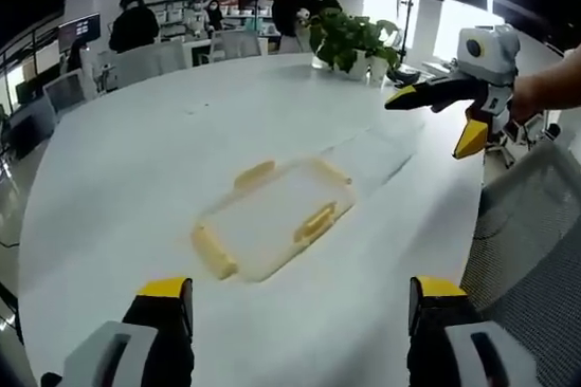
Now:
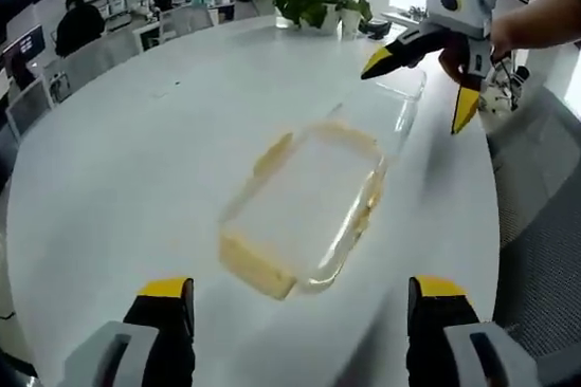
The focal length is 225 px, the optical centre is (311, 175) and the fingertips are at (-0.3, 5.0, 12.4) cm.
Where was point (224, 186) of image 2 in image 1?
[212, 193]
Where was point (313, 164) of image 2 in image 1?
[286, 190]
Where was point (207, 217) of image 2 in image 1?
[190, 214]
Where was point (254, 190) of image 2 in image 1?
[232, 200]
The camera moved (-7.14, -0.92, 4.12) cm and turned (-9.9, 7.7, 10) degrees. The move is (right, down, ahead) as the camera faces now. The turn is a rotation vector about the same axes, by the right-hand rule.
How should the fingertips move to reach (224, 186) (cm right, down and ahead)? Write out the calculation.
Match in image 1: (212, 193)
Lens distortion: too large to triangulate
Depth ≈ 21.1 cm
Right of the camera ≈ -8.6 cm
Down from the camera ≈ 1.1 cm
Offset = (right, down, depth) - fingertips = (-8.6, 1.1, 21.1) - (-0.3, 5.0, 12.4) = (-8.3, -3.9, 8.7) cm
Would the fingertips close on that exact spot? no
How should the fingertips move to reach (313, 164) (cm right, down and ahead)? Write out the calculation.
Match in image 1: (286, 190)
Lens distortion: small
With the camera's turn undone = (286, 190) rotated by (9.9, -7.7, -10) degrees = (254, 158)
Shift in x = 254 - 313 = -59 px
Pixels from centre = 254 - 311 = -57 px
Depth = (focal length · move right - pixels from centre · move ahead) / shift = (225 · (-7.14) - (-57) · 4.12) / (-59) = (-1606.5 - (-234.84)) / (-59) = -1371.66 / (-59) = 23.2 cm
Right of the camera = (x - centre x) · depth / focal length = (313 - 311) · 23.2 / 225 = 0.2 cm
Down from the camera = (y - centre y) · depth / focal length = (164 - 175) · 23.2 / 225 = -1.1 cm
Offset = (right, down, depth) - fingertips = (0.2, -1.1, 23.2) - (-0.3, 5.0, 12.4) = (0.5, -6.1, 10.8) cm
Would the fingertips close on that exact spot? no
